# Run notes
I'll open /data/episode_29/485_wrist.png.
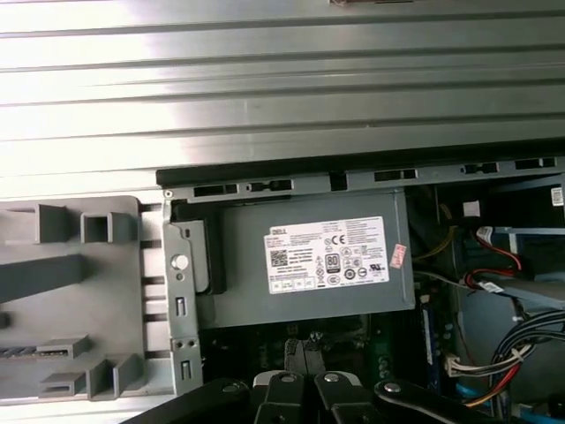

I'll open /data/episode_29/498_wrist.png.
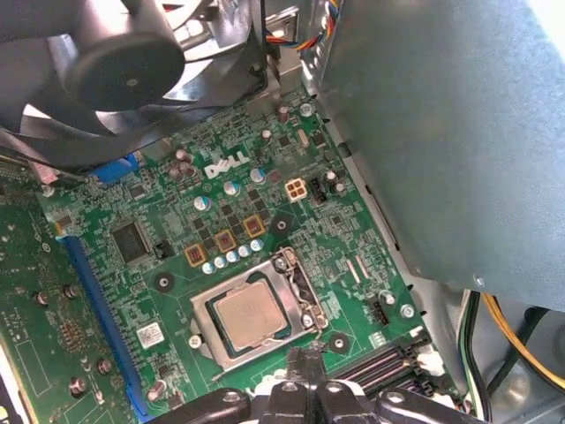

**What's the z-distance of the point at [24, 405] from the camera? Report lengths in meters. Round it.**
0.13m

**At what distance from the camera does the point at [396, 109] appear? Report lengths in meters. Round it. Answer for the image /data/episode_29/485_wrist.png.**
0.39m

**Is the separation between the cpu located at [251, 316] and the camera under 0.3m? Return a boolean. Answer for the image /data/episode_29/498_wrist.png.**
True

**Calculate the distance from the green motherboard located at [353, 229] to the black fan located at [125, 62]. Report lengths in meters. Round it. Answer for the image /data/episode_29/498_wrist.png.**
0.15m

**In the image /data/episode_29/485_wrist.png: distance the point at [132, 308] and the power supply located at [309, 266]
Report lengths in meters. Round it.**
0.24m

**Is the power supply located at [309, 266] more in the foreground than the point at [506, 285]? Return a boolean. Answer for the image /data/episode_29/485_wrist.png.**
True

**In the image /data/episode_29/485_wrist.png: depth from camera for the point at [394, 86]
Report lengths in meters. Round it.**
0.39m

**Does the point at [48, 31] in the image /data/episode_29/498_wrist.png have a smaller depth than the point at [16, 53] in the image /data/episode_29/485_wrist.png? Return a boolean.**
True

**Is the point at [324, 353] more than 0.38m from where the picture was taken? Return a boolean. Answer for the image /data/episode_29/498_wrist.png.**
False

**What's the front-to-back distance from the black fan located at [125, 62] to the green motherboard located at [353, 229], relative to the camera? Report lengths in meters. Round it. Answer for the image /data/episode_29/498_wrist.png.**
0.11m

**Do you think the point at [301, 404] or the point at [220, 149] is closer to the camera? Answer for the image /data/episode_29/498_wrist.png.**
The point at [301, 404]

